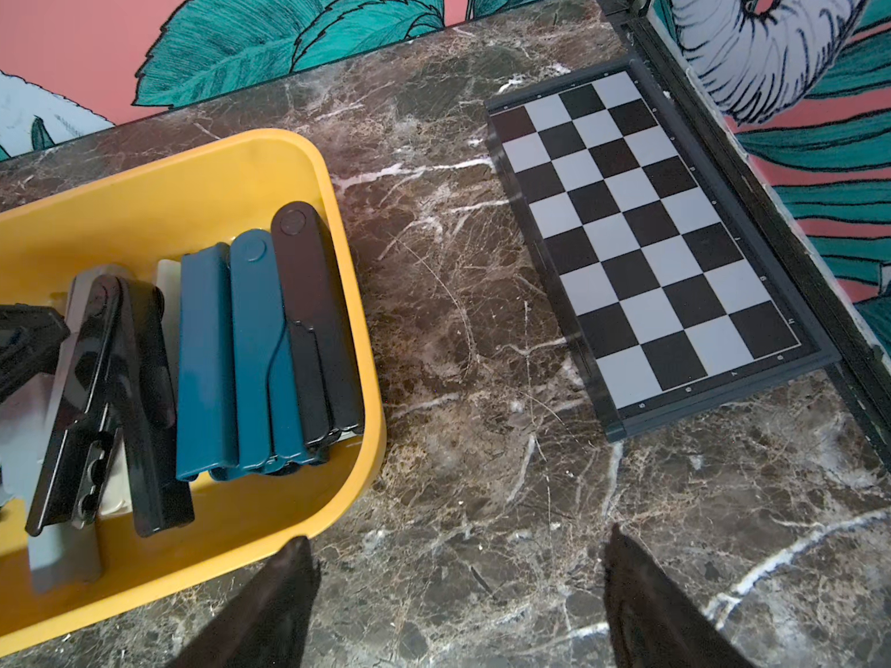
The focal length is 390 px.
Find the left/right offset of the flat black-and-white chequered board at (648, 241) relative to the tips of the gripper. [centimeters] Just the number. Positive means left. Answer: -12.3
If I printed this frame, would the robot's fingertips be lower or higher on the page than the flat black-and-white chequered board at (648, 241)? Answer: lower
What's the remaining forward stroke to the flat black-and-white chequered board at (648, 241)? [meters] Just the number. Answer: 0.186
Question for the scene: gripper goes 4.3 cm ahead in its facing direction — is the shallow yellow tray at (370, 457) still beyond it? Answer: yes
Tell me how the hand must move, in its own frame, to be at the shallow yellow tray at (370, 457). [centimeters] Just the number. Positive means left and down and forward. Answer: (4.2, 4.4, 7.8)
